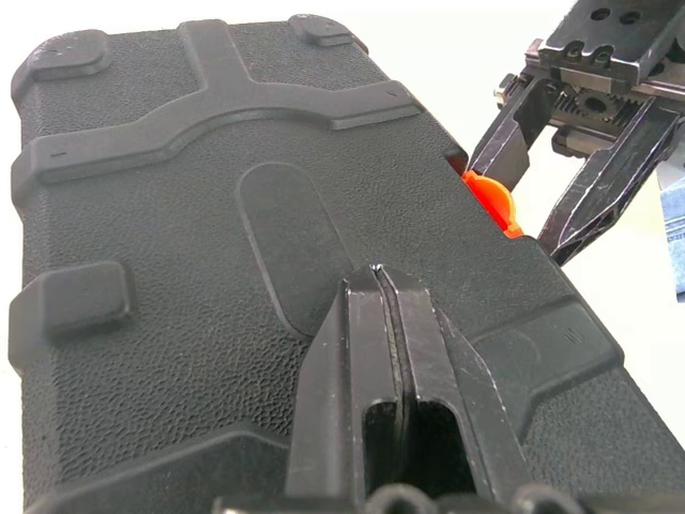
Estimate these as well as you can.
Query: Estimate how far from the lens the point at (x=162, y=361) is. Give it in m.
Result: Its depth is about 0.092 metres.
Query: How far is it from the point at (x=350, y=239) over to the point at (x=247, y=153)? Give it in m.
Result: Around 0.044 metres.
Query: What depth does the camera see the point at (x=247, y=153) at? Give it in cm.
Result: Approximately 13.1 centimetres.
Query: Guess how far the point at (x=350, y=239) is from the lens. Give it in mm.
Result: I'd say 116 millimetres.
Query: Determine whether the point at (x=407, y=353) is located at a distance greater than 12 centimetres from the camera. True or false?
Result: False
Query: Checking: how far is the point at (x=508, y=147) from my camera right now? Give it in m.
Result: It's 0.160 metres away.
